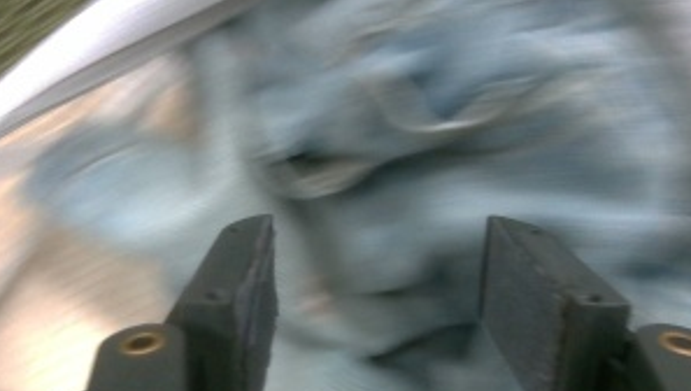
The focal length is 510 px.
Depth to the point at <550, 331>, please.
roughly 7.4 centimeters
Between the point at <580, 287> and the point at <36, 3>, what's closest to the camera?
the point at <580, 287>
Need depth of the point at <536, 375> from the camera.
roughly 7.8 centimeters
